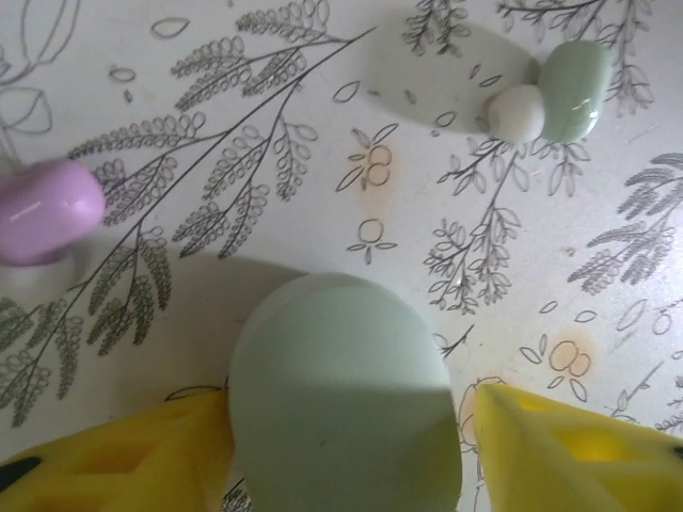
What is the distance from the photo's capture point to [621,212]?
10.9 centimetres

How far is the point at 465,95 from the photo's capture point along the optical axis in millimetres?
95

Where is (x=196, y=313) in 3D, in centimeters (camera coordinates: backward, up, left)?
(-9.0, -1.2, 3.2)

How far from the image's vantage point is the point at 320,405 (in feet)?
0.239

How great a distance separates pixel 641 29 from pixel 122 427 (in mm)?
145

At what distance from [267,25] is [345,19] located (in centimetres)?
1.6

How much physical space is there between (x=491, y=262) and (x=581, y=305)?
3.0 centimetres

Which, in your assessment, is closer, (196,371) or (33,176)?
(33,176)

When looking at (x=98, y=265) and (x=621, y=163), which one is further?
(x=621, y=163)

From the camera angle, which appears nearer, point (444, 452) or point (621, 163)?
point (444, 452)

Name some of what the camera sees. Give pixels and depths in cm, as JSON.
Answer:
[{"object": "green bud", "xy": [571, 90], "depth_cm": 8.8}, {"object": "lilac bud", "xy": [43, 210], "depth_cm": 6.9}, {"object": "green case", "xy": [342, 331], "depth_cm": 7.5}]

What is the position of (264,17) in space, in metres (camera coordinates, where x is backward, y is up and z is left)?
(-0.084, 0.049, 0.017)

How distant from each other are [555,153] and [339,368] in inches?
2.97

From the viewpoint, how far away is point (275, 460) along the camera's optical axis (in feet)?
0.240

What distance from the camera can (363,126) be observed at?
0.091 m

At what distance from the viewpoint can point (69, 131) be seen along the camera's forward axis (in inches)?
3.15

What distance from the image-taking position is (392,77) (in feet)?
0.299

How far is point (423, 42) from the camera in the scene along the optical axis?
0.300 feet
